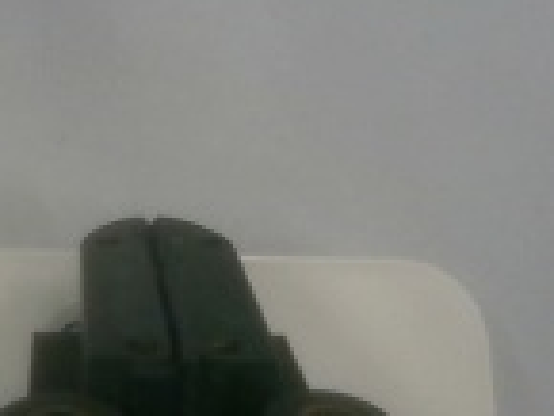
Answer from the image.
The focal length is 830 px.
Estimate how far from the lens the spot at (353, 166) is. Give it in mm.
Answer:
Approximately 157 millimeters.
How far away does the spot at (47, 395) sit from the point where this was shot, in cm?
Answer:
The spot at (47, 395) sits about 7.0 centimeters away.
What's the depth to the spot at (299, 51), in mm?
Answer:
160 millimeters from the camera.
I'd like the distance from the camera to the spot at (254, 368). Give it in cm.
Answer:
Around 7.4 centimeters.
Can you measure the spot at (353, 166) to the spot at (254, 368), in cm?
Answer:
About 8.7 centimeters apart.
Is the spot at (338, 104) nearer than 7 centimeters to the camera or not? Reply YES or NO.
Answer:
NO
